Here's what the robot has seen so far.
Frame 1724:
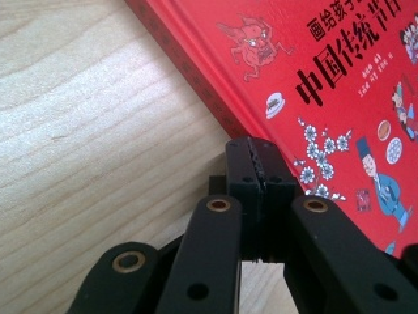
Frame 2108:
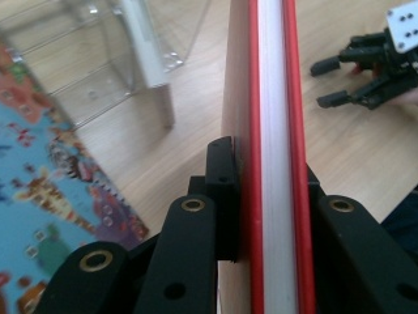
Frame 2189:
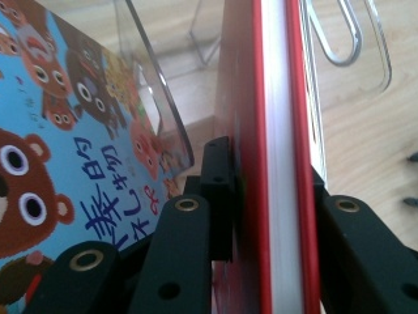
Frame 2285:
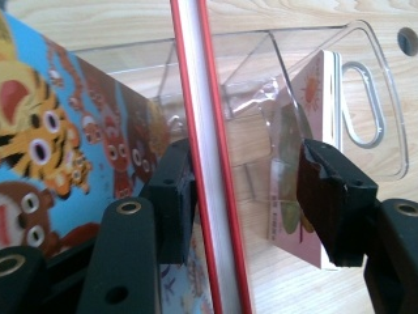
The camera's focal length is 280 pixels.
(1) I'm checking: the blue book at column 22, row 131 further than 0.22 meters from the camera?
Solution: no
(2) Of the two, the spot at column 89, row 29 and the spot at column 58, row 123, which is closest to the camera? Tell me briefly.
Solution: The spot at column 58, row 123 sits closer.
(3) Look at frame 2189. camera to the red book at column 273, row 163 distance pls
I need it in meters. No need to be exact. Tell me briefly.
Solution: I'd estimate 0.07 meters.
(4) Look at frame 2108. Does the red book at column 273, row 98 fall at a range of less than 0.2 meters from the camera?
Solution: yes
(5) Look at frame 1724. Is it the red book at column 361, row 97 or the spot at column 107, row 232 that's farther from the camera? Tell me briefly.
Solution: I think the red book at column 361, row 97.
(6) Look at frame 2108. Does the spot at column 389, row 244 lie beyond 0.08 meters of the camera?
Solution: no
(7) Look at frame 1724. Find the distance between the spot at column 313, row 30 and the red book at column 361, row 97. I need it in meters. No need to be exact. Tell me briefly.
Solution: Roughly 0.04 meters.
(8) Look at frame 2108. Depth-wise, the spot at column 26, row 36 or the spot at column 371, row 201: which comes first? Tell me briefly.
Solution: Should be the spot at column 26, row 36.
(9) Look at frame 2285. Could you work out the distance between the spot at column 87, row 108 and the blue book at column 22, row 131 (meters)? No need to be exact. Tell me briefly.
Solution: It comes to 0.05 meters.
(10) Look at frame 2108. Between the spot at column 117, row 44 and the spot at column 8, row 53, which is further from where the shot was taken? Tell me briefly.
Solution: That's the spot at column 117, row 44.
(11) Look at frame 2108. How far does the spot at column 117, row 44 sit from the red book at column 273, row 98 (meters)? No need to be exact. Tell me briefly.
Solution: Roughly 0.32 meters.
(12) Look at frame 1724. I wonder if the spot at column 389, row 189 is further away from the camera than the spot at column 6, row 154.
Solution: yes
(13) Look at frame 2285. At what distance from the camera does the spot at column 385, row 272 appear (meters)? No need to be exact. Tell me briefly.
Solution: Looks like 0.07 meters.
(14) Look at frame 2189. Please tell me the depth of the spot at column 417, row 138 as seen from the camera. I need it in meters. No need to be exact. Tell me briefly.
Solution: 0.39 meters, roughly.
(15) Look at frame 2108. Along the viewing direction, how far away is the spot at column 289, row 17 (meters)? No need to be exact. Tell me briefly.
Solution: Approximately 0.08 meters.
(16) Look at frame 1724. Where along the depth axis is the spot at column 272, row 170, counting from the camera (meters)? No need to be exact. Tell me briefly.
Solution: 0.08 meters, roughly.
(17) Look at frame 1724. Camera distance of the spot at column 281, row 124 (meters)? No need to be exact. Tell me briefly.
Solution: Roughly 0.11 meters from the viewpoint.
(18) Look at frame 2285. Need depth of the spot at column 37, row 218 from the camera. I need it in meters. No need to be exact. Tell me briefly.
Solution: About 0.09 meters.
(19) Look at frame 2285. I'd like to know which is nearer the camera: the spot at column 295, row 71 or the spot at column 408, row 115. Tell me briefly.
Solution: The closer one is the spot at column 295, row 71.
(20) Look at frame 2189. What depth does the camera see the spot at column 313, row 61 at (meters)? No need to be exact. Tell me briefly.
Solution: About 0.20 meters.
